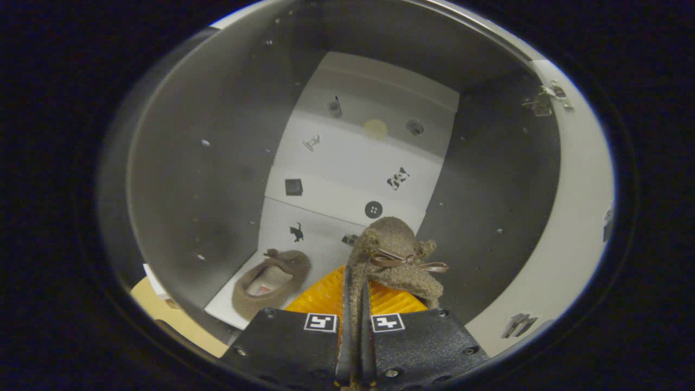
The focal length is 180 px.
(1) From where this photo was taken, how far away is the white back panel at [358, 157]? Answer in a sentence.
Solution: Measured from the camera, the white back panel at [358, 157] is 35 cm away.
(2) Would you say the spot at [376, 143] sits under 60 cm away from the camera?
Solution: yes
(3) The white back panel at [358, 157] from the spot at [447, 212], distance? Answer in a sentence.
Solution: The vector from the white back panel at [358, 157] to the spot at [447, 212] has a length of 21 cm.
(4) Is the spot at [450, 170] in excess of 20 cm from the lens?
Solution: yes
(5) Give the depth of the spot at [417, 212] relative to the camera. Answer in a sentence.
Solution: The estimated depth of the spot at [417, 212] from the camera is 37 cm.
